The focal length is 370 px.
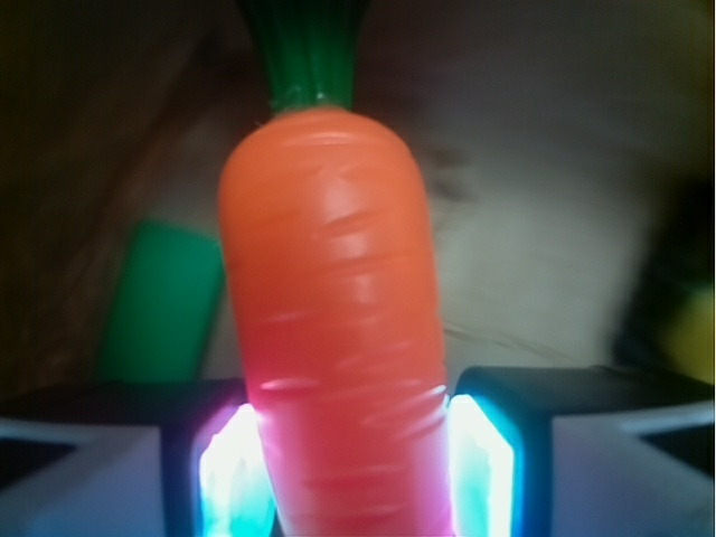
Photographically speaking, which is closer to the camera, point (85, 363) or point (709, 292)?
point (709, 292)

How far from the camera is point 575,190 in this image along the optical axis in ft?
0.438

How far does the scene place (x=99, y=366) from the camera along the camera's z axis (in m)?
0.123

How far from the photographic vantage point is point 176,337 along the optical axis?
12.2cm

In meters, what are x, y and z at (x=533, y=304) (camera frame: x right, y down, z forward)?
(0.071, 0.011, 0.134)

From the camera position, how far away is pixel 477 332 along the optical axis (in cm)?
13.3

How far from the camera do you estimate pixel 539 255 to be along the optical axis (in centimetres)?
13.4

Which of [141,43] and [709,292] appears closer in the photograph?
[709,292]

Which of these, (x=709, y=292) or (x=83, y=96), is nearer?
(x=709, y=292)

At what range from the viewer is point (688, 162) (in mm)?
123

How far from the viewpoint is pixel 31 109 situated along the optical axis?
0.125 metres

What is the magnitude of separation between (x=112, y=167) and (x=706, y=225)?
22.1 centimetres

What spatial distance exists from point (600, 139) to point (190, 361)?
164 millimetres

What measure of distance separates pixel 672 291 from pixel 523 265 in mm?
58

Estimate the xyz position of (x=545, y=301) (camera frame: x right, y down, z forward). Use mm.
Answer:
(76, 10, 135)

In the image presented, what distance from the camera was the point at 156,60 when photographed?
12.5 centimetres

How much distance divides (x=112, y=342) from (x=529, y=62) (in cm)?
16.5

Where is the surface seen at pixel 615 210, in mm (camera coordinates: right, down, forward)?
(105, -24, 134)

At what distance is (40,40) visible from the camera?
12.6 centimetres

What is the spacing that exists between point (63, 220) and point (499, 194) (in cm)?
15.6

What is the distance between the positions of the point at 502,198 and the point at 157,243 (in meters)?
0.123
